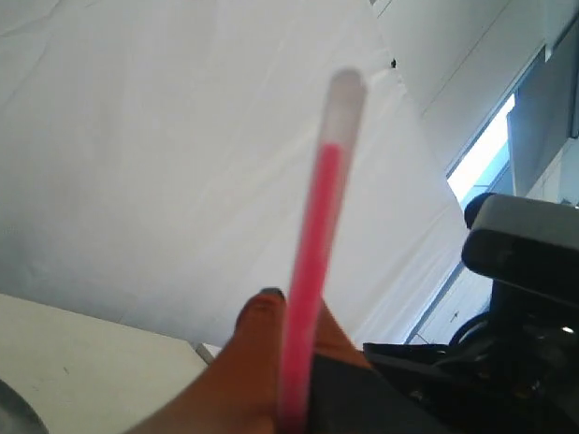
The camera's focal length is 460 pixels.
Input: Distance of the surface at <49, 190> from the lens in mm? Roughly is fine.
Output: 657 millimeters
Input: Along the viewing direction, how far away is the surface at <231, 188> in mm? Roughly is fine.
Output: 835 millimeters
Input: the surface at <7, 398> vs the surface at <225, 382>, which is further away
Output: The surface at <7, 398>
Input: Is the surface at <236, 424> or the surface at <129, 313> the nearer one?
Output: The surface at <236, 424>
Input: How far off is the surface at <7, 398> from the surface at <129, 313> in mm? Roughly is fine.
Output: 406 millimeters
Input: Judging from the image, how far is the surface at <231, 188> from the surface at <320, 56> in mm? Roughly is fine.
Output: 290 millimeters
